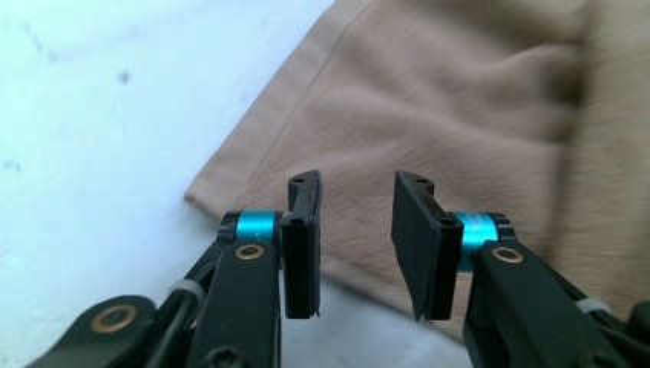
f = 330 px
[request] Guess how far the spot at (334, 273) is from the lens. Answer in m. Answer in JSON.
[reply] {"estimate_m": 0.117}
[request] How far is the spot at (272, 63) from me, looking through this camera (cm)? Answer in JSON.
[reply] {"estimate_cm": 16.8}
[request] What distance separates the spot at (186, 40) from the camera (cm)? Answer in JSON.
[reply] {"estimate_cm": 16.8}
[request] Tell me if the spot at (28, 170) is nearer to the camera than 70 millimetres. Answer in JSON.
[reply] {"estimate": false}
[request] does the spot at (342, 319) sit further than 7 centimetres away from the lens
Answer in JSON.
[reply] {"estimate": true}
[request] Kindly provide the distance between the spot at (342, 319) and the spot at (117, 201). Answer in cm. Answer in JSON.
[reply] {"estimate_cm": 9.2}
